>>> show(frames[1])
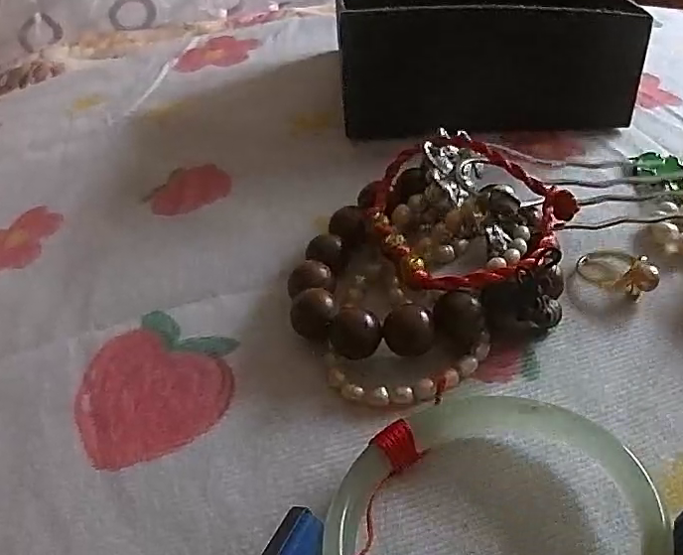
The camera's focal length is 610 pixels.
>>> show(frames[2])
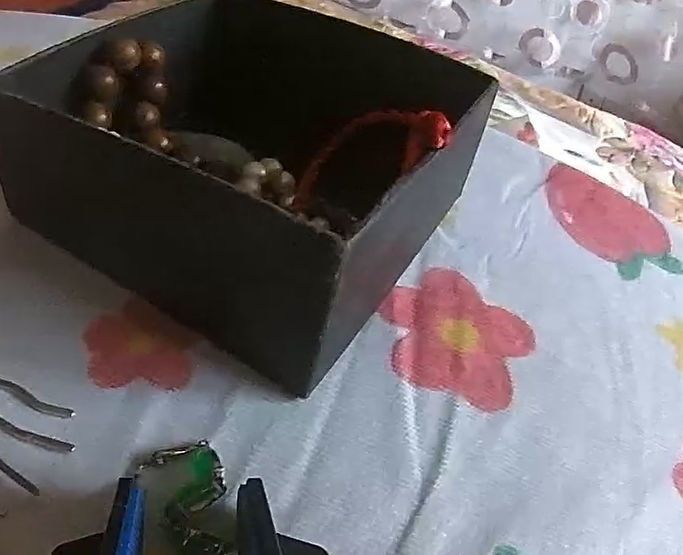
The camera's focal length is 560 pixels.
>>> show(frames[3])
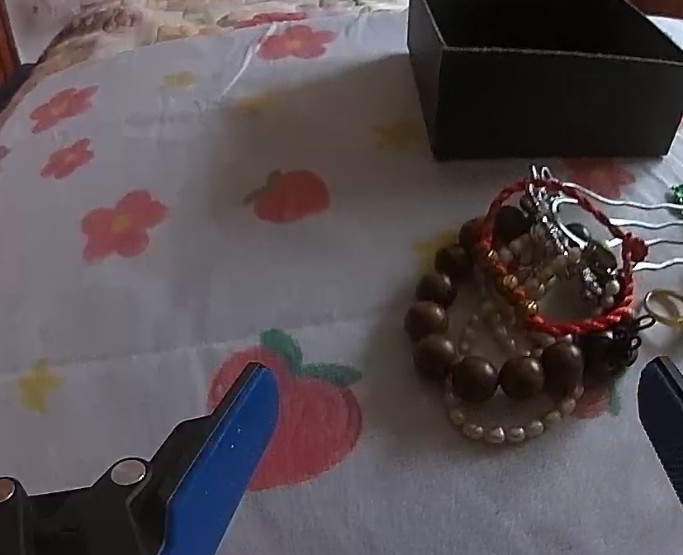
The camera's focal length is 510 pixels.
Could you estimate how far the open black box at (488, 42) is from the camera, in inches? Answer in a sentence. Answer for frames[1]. Relative to the camera, the open black box at (488, 42) sits at a depth of 8.7in.
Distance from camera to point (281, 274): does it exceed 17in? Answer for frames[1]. no
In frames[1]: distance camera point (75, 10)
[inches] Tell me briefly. The distance from the camera to point (75, 10) is 70.9in.
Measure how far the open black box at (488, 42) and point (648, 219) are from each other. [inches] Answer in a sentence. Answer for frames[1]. The estimated distance from point (648, 219) to the open black box at (488, 42) is 3.6in.
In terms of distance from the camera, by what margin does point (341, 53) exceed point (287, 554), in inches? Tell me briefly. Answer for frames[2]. Point (341, 53) is farther from the camera than point (287, 554) by 4.9in.
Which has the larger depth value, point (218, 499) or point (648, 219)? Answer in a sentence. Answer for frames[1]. Depth comparison of point (218, 499) and point (648, 219): the farther is point (648, 219).
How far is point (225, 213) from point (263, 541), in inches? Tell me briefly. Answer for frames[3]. A string stretched from point (225, 213) to point (263, 541) would measure 5.2in.
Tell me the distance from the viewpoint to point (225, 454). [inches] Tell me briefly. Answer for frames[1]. The camera is separated from point (225, 454) by 5.6in.
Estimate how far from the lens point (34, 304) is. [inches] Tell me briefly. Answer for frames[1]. Measured from the camera, point (34, 304) is 7.8in away.
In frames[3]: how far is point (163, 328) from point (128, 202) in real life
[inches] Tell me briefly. The real-world distance between point (128, 202) and point (163, 328) is approximately 3.1in.
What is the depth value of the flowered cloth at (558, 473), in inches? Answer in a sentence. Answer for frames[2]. The camera's distance to the flowered cloth at (558, 473) comes out to 5.9in.
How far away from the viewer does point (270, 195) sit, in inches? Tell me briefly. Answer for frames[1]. The camera sees point (270, 195) at a depth of 9.0in.
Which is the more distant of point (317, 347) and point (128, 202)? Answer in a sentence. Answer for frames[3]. From the camera's viewpoint, the farther of point (317, 347) and point (128, 202) is point (128, 202).
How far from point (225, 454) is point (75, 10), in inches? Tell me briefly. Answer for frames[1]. The 3D distance between point (75, 10) and point (225, 454) comes to 83.5in.
